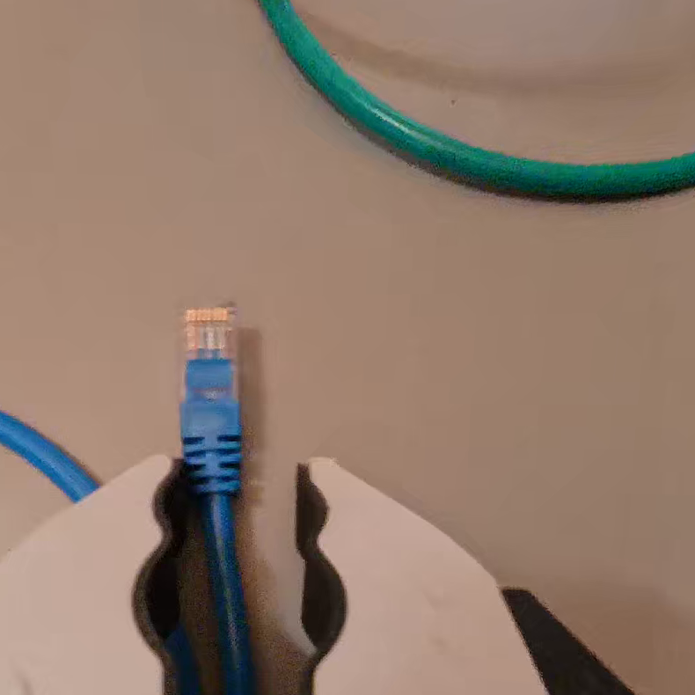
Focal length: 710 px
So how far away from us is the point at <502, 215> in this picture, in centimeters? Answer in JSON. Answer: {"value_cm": 17.3}
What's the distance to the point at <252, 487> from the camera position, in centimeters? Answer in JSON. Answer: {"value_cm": 14.3}
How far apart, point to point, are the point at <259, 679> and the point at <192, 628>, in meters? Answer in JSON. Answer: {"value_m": 0.017}
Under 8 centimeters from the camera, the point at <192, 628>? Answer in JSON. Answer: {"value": false}
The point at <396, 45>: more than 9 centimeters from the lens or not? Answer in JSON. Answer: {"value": true}
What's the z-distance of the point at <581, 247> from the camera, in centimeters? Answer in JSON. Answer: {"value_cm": 17.2}
